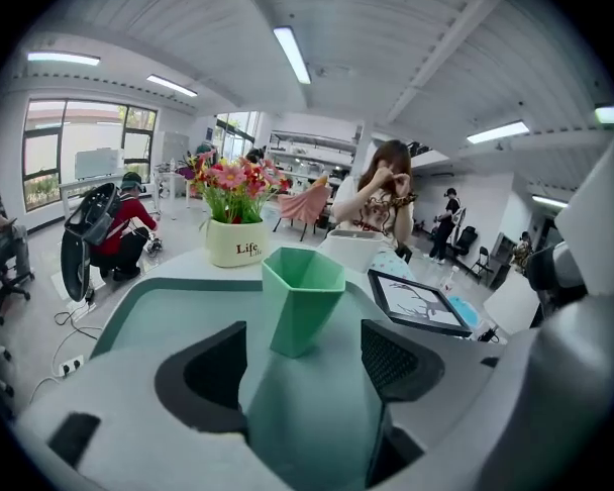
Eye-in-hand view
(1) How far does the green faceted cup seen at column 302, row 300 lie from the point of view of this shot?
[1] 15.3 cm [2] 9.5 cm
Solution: [2]
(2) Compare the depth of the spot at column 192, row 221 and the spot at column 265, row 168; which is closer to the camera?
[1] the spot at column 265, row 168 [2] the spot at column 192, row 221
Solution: [1]
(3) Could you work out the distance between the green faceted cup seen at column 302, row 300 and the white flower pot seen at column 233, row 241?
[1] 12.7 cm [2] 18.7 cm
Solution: [2]
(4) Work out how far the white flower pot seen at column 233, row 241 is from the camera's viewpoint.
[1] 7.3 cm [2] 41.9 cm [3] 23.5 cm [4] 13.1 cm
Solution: [3]
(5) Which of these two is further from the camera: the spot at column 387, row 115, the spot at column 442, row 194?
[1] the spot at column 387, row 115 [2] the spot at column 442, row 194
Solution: [2]
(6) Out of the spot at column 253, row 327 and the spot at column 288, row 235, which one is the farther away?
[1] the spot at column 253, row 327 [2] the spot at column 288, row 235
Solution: [2]
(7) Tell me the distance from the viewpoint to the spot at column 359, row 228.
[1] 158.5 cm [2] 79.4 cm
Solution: [2]
